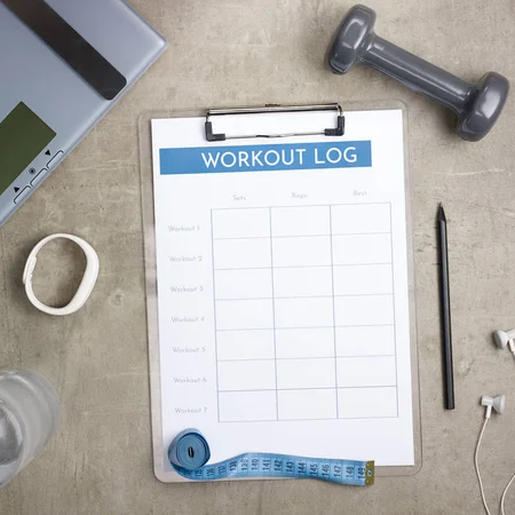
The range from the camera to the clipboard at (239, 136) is 28.8 inches.
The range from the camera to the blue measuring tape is 29.1 inches.
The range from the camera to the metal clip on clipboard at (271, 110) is 28.7 inches.
